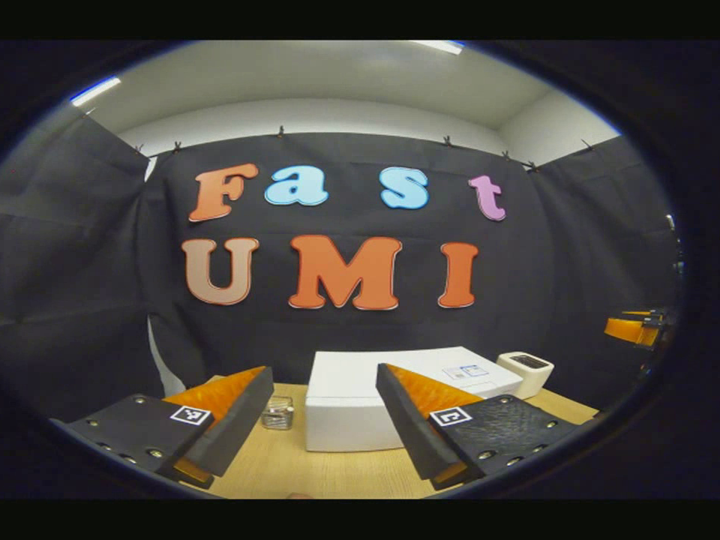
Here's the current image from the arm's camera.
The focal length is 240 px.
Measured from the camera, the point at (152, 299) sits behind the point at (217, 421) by 649 mm.
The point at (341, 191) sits 815 mm from the camera.
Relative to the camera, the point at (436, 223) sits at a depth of 789 mm.
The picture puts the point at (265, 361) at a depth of 770 mm.
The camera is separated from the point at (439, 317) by 764 mm.
